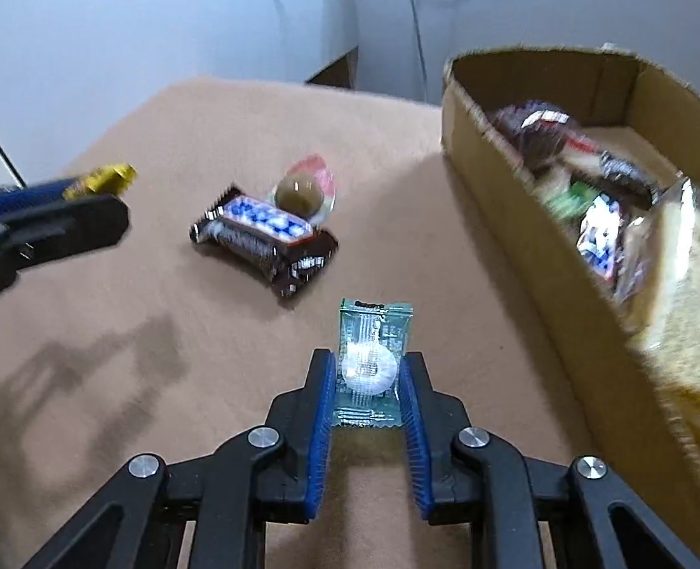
The spot at (657,151) and the blue-white wrapper at (265,237) sit about 10 in from each other.
As the crow flies, the spot at (673,159) to the spot at (468,247) is 7 in.
Weighing the spot at (673,159) against the spot at (347,388) for camera distance, the nearer is the spot at (347,388).
The vector from the spot at (347,388) to the spot at (288,468) has a length of 2 in.
The blue-white wrapper at (265,237) sits 7 in from the camera.
The segment joining the spot at (211,374) and the spot at (262,493) has a length of 4 in.
In this image, the depth of the spot at (657,151) is roughly 8 in.
From the lens, the spot at (262,493) is about 3 in away.
